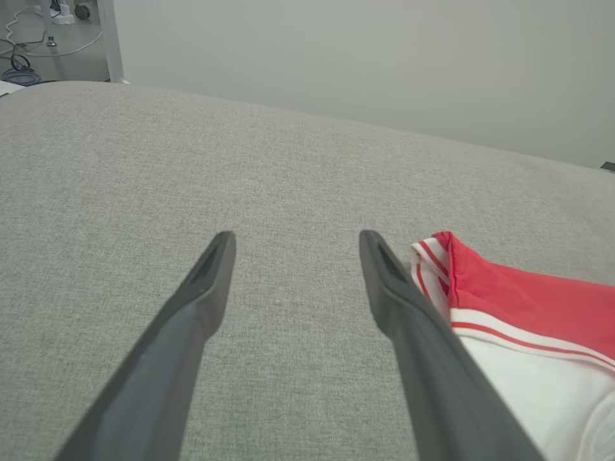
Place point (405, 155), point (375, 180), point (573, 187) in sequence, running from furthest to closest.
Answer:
point (573, 187), point (405, 155), point (375, 180)

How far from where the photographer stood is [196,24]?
544 millimetres

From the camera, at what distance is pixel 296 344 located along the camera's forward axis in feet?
0.650

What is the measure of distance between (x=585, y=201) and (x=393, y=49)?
15.84 inches

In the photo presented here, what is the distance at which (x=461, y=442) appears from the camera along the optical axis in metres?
0.053

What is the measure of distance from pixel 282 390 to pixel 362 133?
333 millimetres

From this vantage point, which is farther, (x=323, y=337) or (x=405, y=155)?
(x=405, y=155)

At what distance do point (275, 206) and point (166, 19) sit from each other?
51.0 centimetres

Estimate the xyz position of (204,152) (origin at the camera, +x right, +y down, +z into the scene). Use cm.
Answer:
(-10.2, -7.8, 30.0)

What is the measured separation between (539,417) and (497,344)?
0.046 metres

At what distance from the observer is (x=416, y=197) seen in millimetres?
325

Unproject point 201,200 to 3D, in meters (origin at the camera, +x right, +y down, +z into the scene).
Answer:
(-0.089, -0.025, 0.256)

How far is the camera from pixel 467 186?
0.366 meters

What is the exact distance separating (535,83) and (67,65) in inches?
59.48

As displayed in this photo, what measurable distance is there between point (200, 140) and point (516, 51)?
0.629m

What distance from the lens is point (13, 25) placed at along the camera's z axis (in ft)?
4.100

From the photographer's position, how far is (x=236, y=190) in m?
0.272

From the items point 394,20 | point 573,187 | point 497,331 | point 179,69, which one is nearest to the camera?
point 497,331

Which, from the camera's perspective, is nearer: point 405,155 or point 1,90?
point 405,155

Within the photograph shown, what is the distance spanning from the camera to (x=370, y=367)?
20.1 centimetres

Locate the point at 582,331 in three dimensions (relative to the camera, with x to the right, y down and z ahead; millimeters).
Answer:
(205, 75, 243)

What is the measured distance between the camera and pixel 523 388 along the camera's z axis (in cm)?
20.5
